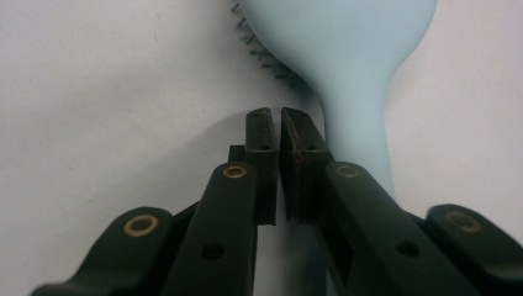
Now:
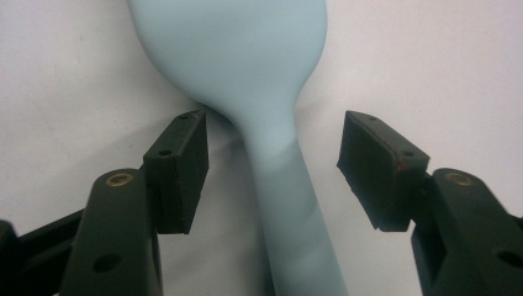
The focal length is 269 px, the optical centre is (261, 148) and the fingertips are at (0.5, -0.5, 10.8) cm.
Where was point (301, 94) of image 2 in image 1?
[395, 76]
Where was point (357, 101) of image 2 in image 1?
[444, 94]
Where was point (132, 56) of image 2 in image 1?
[209, 34]
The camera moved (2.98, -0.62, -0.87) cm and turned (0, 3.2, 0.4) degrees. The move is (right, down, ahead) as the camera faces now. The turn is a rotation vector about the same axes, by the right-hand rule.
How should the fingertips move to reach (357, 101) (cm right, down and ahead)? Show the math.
Same point in image 1: (444, 94)
Lens distortion: small
Without the rotation = (444, 94) rotated by (0, -3.2, -0.4) degrees = (422, 95)
Parallax in x = 422 − 357 = 65 px
Pixels from centre = 422 − 261 = 161 px
Depth = (focal length × move right − pixels from centre × move ahead) / parallax = (269 × 2.98 − 161 × (-0.87)) / 65 = (801.62 − (-140.07)) / 65 = 941.69 / 65 = 14.5 cm
Right of the camera = (x − centre x) × depth / focal length = (357 − 261) × 14.5 / 269 = 5.2 cm
Down from the camera = (y − centre y) × depth / focal length = (101 − 148) × 14.5 / 269 = -2.5 cm
Offset = (right, down, depth) − fingertips = (5.2, -2.5, 14.5) − (0.5, -0.5, 10.8) = (4.7, -2.0, 3.7) cm
Is that point where the fingertips would close? no
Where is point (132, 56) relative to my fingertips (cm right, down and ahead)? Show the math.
Same point in image 1: (209, 34)
Lens distortion: small
Without the rotation = (209, 34) rotated by (0, -3.2, -0.4) degrees = (192, 33)
Parallax in x = 192 − 132 = 60 px
Pixels from centre = 192 − 261 = -69 px
Depth = (focal length × move right − pixels from centre × move ahead) / parallax = (269 × 2.98 − (-69) × (-0.87)) / 60 = (801.62 − 60.03) / 60 = 741.59 / 60 = 12.4 cm
Right of the camera = (x − centre x) × depth / focal length = (132 − 261) × 12.4 / 269 = -5.9 cm
Down from the camera = (y − centre y) × depth / focal length = (56 − 148) × 12.4 / 269 = -4.2 cm
Offset = (right, down, depth) − fingertips = (-5.9, -4.2, 12.4) − (0.5, -0.5, 10.8) = (-6.4, -3.7, 1.6) cm
Is that point where the fingertips would close? no
